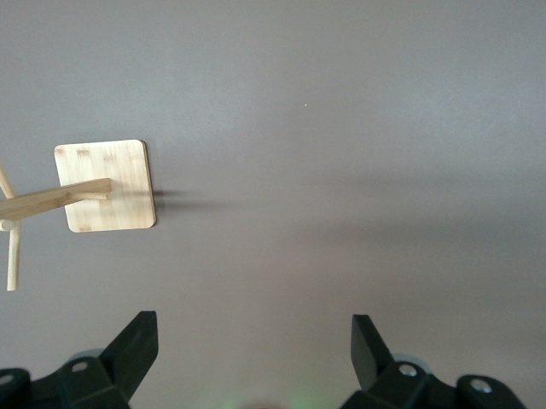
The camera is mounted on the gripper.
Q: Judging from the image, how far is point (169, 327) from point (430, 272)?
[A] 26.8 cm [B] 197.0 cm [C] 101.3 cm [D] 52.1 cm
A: D
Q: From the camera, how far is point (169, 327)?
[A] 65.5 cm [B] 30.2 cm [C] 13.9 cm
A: A
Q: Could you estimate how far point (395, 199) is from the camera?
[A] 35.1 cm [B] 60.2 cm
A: B
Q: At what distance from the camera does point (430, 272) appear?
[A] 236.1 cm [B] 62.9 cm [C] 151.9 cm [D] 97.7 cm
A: B
